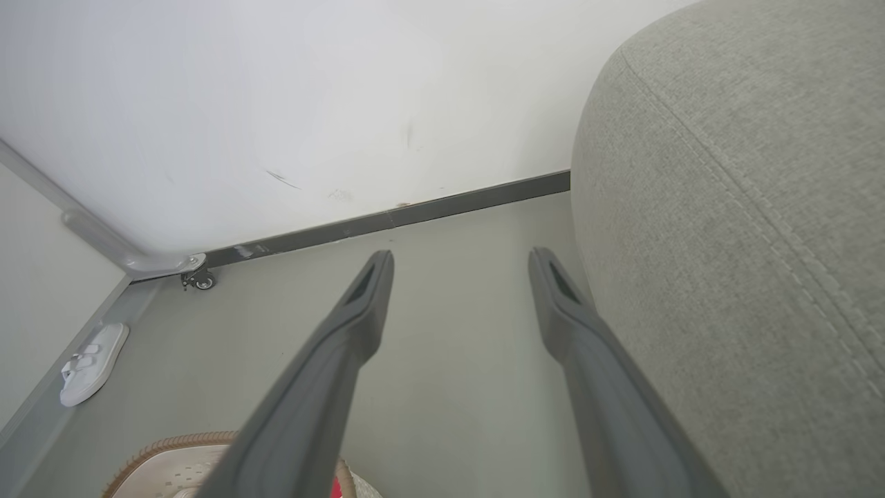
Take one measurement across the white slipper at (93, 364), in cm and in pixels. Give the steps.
Real span ~ 7.4 cm
Edge pixels: (80, 351), (108, 378)
Span in pixels = sqrt((108 - 80)**2 + (378 - 351)**2) = 39 px
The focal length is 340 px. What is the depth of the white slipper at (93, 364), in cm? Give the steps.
Depth = focal length * real span / span in pixels = 340 * 7.4 / 39 = 64.5 cm
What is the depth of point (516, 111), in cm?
53.0
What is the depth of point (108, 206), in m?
0.675
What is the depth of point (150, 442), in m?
0.527
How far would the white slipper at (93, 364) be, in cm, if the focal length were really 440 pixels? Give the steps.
Depth = focal length * real span / span in pixels = 440 * 7.4 / 39 = 83.5 cm
